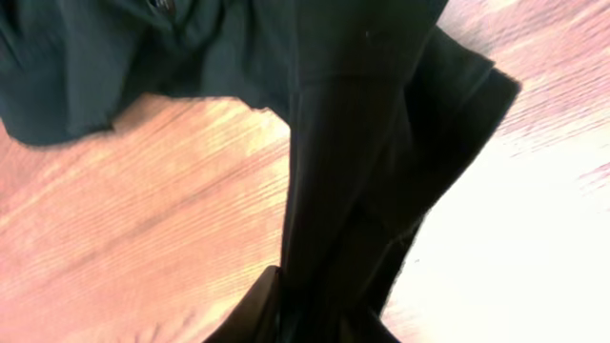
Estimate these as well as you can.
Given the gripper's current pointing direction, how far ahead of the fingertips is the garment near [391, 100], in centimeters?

Estimated 7.9cm.

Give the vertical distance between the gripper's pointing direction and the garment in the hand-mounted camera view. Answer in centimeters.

Shift 3.8cm up to line up.

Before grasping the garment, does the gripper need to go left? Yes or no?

no

